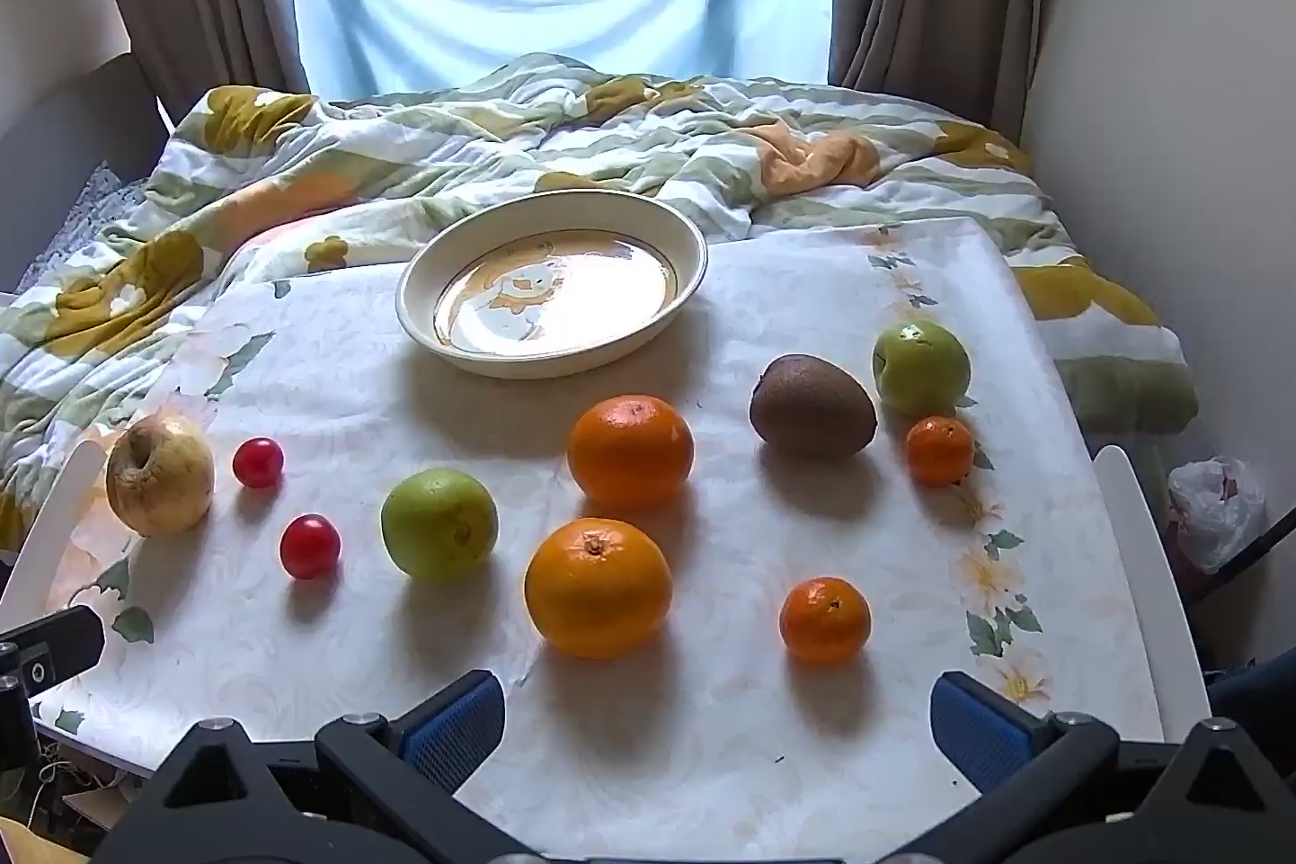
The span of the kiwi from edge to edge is 63mm.
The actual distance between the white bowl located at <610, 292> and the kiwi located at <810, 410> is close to 172mm.
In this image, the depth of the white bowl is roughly 410mm.
